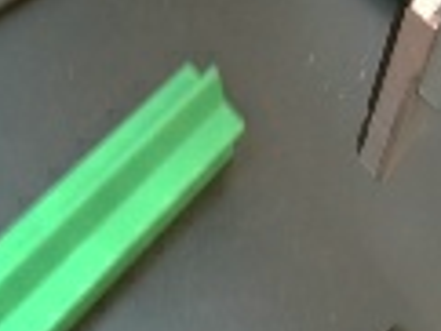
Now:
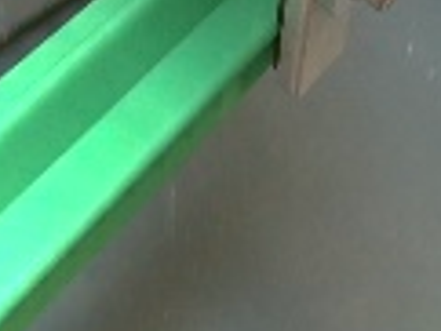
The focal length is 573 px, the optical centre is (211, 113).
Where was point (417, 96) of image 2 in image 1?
[312, 106]
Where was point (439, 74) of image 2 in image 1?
[336, 85]
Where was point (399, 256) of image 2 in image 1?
[277, 259]
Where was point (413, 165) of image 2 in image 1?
[301, 172]
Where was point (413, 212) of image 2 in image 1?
[296, 217]
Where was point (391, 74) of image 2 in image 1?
[289, 85]
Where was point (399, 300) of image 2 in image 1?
[272, 300]
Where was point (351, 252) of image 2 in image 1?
[231, 255]
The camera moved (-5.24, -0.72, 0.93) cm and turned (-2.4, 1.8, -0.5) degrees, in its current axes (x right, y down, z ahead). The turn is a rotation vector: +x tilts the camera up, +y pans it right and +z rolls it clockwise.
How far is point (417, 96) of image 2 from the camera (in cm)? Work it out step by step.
Same point in image 1: (312, 106)
Lens distortion: small
Corrected for the turn = (312, 106) rotated by (2.4, -1.8, 0.5) degrees = (294, 83)
Parallax in x = 294 - 417 = -123 px
Pixels from centre = 294 - 211 = 83 px
Depth = (focal length * move right - pixels from centre * move ahead) / parallax = (573 * (-5.24) - 83 * 0.93) / (-123) = (-3002.52 - 77.19) / (-123) = -3079.71 / (-123) = 25.0 cm
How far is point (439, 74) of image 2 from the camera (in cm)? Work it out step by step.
Same point in image 1: (336, 85)
Lens distortion: small, but non-square pixels can throw off triangulation
Depth by eye ~ 25.3 cm
